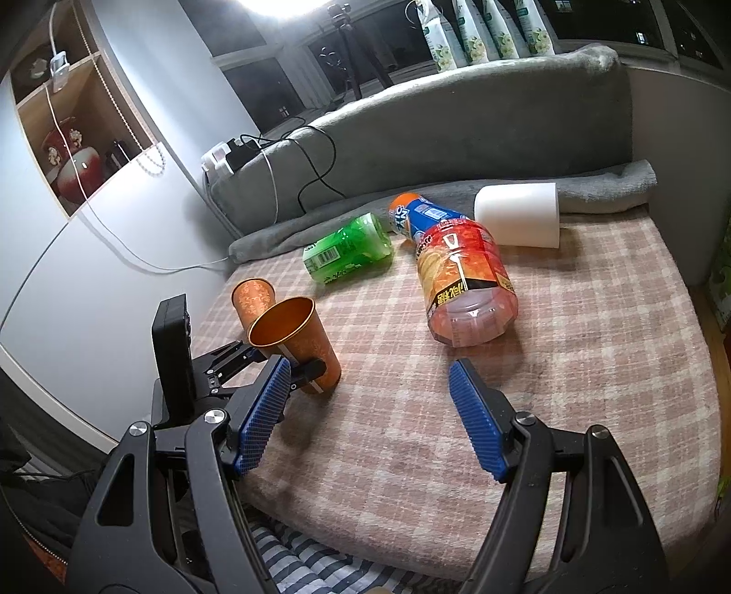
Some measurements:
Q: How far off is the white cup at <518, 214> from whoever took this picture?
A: 26.3 centimetres
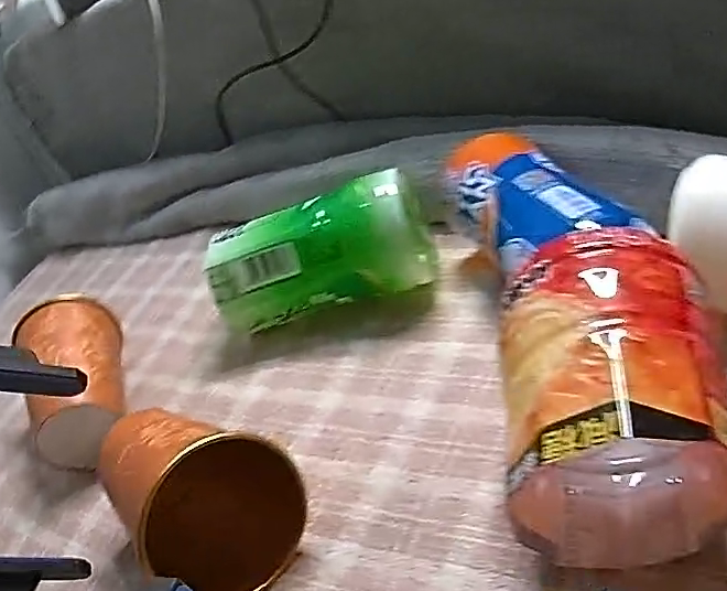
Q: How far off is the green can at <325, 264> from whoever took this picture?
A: 35.9 centimetres
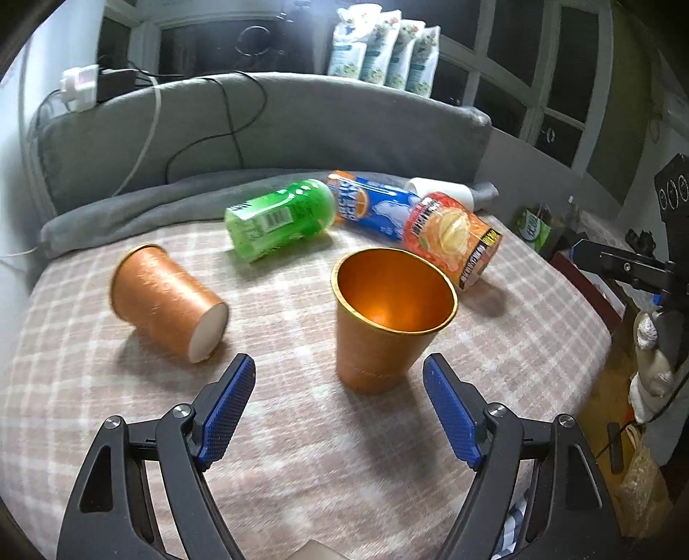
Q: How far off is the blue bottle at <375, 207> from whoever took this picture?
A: 32.3 centimetres
